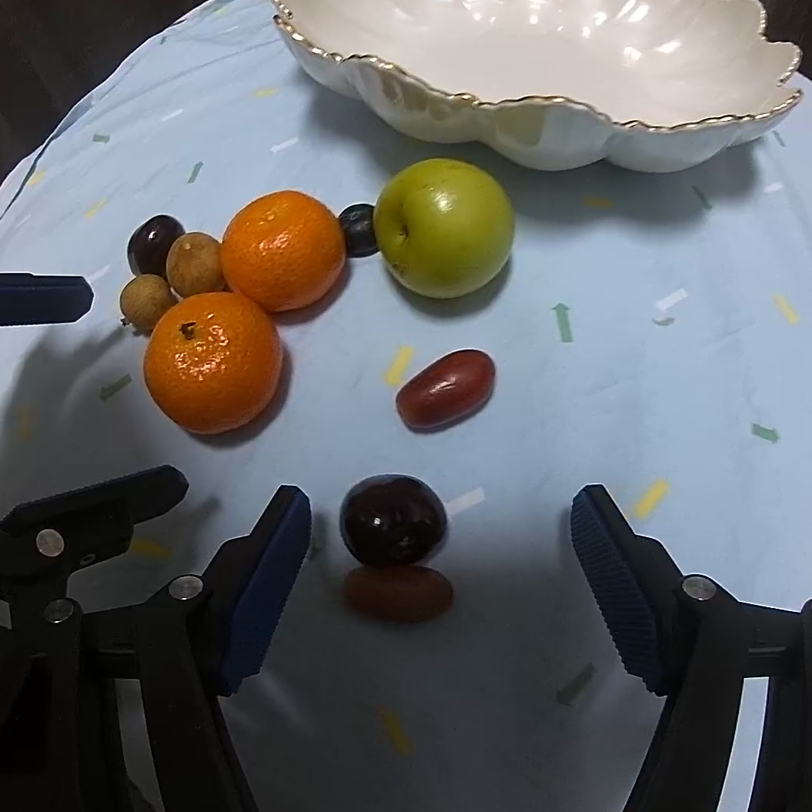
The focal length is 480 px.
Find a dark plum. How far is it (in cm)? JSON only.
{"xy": [394, 519], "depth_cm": 12.1}
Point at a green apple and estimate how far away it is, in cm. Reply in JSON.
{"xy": [441, 221], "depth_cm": 14.1}
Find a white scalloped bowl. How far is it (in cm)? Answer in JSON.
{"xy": [527, 37], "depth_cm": 24.8}
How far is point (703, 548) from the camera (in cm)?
13.2
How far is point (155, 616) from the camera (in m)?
0.062
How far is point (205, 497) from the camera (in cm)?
14.1
